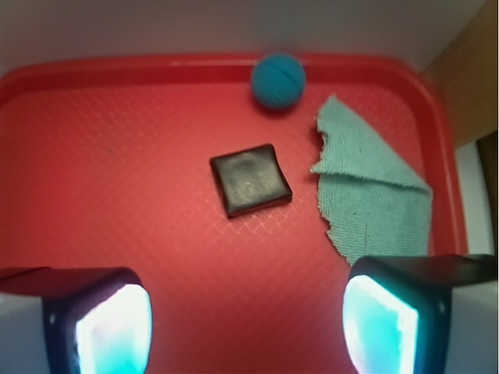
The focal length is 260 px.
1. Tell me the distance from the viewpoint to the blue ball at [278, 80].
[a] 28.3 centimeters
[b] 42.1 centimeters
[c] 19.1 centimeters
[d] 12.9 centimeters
[c] 19.1 centimeters
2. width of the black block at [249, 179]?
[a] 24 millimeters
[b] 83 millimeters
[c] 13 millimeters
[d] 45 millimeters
[d] 45 millimeters
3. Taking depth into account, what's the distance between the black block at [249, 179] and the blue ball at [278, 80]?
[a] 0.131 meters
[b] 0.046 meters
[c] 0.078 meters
[c] 0.078 meters
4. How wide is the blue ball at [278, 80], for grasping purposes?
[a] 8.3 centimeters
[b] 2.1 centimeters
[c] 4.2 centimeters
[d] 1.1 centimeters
[c] 4.2 centimeters
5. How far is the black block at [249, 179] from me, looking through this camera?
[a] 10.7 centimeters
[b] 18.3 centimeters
[b] 18.3 centimeters
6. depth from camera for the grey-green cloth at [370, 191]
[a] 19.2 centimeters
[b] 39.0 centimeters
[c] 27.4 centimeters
[a] 19.2 centimeters
